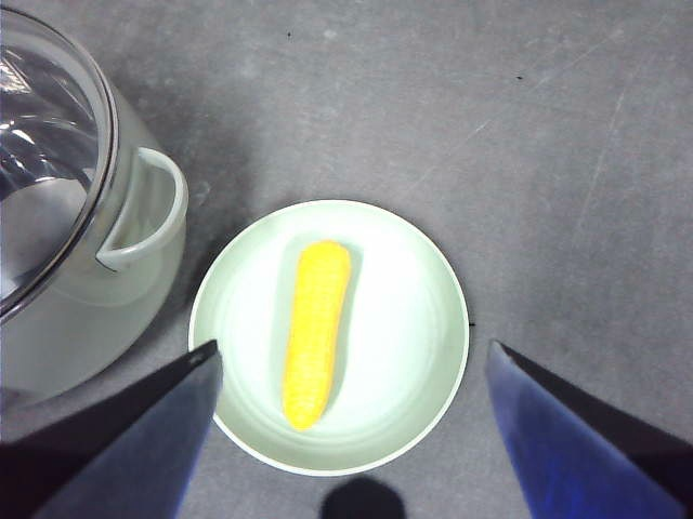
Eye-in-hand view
Question: I want to know the distance between the gripper fingertips and the pale green plate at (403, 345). (Unit: mm)
Answer: roughly 244 millimeters

Question: With 200 millimeters more along my pointing direction, would I still be short of the lid?
Answer: Yes.

Question: What is the current distance between the fingertips and the corn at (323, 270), in mm?
Answer: 223 millimeters away.

Question: in my own camera frame should I move up or down so I'm pointing straight at the lid
Answer: I'd say up.

Question: The lid is to the right of the end effector, true?
Answer: No.

